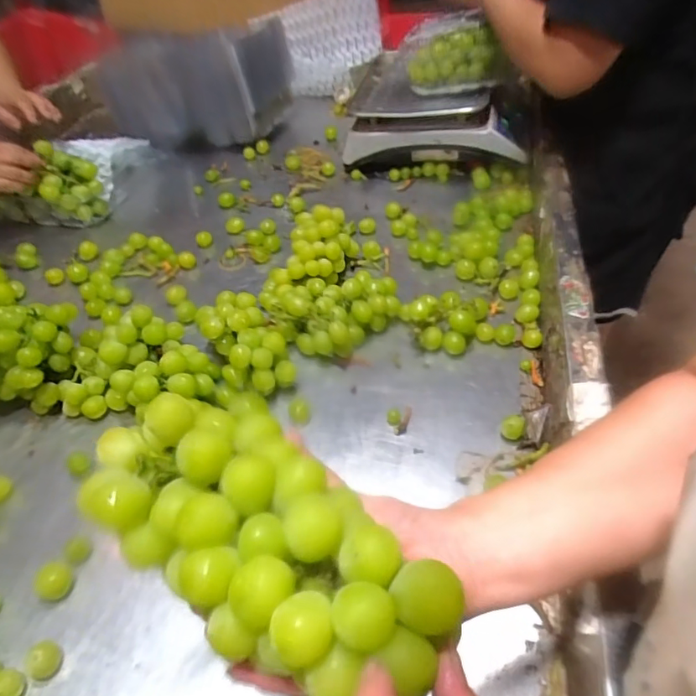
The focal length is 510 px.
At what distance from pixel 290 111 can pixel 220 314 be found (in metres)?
0.65

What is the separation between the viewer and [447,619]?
7.50 inches

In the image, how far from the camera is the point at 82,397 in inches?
22.05

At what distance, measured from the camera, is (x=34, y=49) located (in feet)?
5.30

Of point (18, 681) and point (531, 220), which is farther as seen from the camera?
point (531, 220)

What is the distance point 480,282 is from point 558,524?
0.48 meters

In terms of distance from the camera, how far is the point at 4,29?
1.56 metres

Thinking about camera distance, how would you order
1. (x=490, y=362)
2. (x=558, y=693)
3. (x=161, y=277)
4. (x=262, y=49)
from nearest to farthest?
1. (x=558, y=693)
2. (x=490, y=362)
3. (x=161, y=277)
4. (x=262, y=49)

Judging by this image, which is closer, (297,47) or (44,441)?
(44,441)

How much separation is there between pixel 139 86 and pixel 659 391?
3.783 ft

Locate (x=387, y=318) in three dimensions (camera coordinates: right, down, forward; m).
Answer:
(0.052, -0.039, 0.656)

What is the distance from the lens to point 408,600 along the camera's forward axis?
19.3cm

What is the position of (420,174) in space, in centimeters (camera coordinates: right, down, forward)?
(12.7, -30.4, 89.0)

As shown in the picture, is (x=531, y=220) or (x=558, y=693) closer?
(x=558, y=693)

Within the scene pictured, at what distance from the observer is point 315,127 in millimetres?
1095

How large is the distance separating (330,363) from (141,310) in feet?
0.72

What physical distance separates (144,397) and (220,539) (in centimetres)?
32.3

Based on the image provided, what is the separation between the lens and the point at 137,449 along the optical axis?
27.8 cm

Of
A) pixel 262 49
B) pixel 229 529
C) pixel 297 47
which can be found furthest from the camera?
pixel 297 47

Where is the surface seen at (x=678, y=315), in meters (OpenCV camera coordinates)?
(1.157, -0.113, 1.772)

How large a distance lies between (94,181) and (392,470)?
2.272ft

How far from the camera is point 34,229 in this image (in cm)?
83.6

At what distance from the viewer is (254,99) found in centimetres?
90.0
